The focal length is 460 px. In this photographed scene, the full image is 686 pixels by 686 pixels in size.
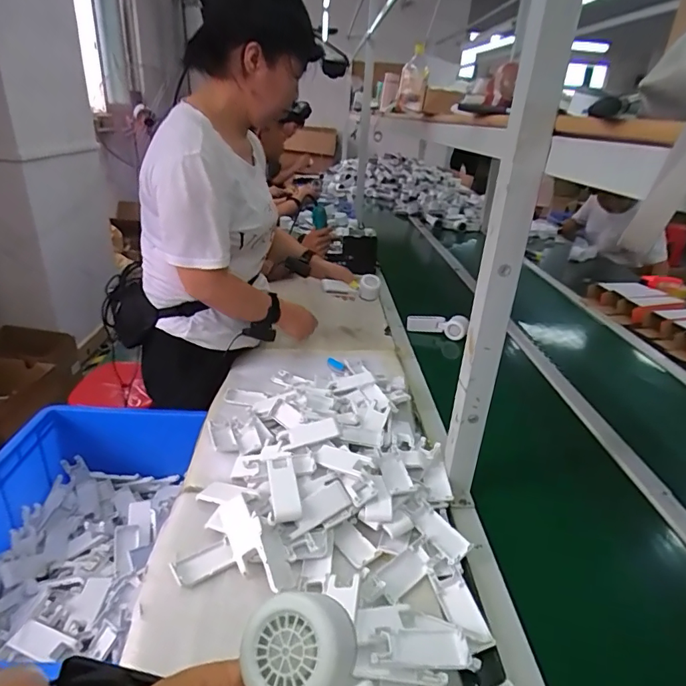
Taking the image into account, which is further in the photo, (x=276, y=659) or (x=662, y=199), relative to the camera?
(x=662, y=199)

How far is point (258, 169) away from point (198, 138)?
0.620ft

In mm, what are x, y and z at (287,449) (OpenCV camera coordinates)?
(-87, 166, 720)

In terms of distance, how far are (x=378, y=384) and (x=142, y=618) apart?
22.43 inches

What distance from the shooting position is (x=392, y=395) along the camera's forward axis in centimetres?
91.6

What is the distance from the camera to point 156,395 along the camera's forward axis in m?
1.125

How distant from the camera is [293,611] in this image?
0.868 feet

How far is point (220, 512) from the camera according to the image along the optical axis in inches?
24.69

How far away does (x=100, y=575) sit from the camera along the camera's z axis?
748 mm

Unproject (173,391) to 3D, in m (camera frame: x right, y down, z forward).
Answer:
(-0.404, 0.117, 1.104)

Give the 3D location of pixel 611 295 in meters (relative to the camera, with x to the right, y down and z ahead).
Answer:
(0.887, -0.157, 1.524)

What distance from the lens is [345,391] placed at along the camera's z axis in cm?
92.9

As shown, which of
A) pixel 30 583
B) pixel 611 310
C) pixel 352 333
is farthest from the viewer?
pixel 611 310

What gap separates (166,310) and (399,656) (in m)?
0.767

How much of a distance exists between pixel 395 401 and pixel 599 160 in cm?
57.6

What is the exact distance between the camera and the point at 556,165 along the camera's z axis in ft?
1.648

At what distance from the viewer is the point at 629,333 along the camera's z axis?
141.4 cm

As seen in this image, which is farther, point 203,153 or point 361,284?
point 361,284

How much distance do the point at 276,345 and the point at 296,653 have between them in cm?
92.1

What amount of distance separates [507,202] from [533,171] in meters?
0.044

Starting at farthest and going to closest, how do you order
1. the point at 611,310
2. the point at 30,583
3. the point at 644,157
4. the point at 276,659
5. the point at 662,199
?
the point at 611,310 > the point at 30,583 > the point at 644,157 > the point at 662,199 > the point at 276,659

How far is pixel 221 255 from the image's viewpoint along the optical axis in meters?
0.898

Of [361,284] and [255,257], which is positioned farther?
[361,284]
